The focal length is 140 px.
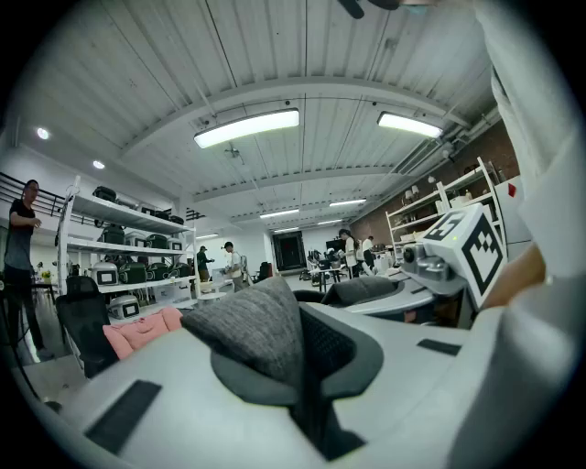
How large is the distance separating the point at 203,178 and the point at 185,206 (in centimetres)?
82.9

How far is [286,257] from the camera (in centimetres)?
527.3

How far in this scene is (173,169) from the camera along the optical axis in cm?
199.1

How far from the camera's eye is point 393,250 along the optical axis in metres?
4.278

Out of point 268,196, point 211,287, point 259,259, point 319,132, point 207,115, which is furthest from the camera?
point 259,259

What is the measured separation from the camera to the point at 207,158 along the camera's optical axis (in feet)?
6.575

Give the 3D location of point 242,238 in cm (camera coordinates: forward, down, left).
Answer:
(498.1, 18.2, 188.7)

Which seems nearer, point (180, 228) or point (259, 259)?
point (180, 228)

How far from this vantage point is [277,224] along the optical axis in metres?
4.961

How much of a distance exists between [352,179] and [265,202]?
271.8cm

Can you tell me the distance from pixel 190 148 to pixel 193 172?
2.209 ft

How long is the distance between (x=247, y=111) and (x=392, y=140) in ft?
8.610

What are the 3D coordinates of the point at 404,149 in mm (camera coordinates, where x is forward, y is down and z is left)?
(2289, -1861, -2461)

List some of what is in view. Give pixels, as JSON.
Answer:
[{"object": "armchair", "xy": [137, 331]}, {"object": "white shelving", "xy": [125, 249]}]

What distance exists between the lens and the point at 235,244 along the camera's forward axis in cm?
495.8

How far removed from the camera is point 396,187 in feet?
13.156

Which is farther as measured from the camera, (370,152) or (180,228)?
(370,152)

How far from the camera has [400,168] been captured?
2678mm
